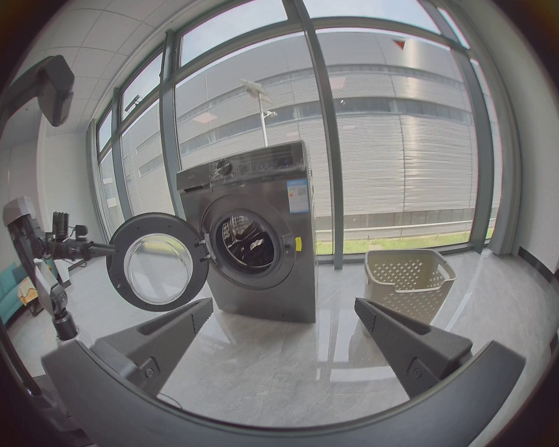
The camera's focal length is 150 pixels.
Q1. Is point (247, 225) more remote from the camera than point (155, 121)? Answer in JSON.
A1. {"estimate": false}

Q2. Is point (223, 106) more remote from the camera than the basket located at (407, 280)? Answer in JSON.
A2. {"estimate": true}

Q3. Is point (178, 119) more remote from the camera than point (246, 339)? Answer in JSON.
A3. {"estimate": true}

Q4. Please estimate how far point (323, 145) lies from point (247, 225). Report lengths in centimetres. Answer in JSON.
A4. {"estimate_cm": 80.5}

